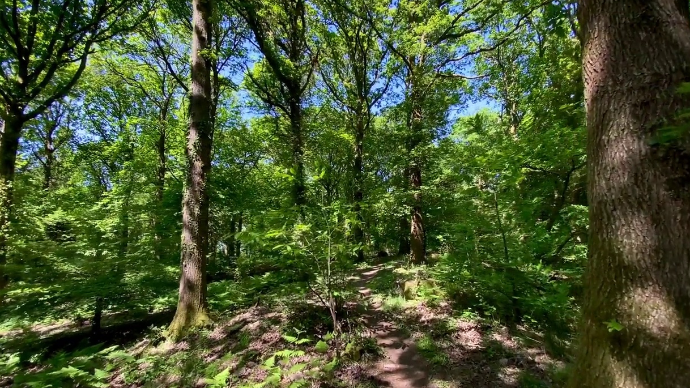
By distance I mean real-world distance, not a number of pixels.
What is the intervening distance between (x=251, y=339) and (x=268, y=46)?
982cm

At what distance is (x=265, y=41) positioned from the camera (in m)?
11.1

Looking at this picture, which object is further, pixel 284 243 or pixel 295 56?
pixel 295 56

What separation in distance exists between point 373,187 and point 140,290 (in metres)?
9.31

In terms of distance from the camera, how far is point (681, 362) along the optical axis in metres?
1.58

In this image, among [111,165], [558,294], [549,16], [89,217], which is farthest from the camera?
[111,165]

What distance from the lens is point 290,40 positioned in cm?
1196

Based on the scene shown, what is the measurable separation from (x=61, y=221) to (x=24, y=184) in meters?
2.08

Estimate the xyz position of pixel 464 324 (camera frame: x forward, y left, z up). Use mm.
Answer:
(4768, -1879, -2061)

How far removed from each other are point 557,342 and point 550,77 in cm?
692

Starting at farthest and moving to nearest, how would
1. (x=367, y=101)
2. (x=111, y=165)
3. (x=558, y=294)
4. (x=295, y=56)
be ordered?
(x=111, y=165), (x=367, y=101), (x=295, y=56), (x=558, y=294)

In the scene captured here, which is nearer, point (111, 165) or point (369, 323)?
point (369, 323)

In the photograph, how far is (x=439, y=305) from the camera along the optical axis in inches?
221

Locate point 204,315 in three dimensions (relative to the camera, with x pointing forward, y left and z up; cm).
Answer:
(547, 258, -223)

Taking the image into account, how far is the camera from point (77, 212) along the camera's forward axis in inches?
348

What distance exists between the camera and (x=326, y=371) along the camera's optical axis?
358 cm

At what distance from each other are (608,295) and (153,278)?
7.94 metres

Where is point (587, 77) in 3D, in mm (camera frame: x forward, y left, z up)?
(2061, -1625, 784)

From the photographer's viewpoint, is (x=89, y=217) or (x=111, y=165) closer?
(x=89, y=217)

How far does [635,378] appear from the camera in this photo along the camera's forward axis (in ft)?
5.54

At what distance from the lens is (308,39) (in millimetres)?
12814

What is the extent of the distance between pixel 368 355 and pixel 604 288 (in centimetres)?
304

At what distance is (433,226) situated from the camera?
11.3 metres
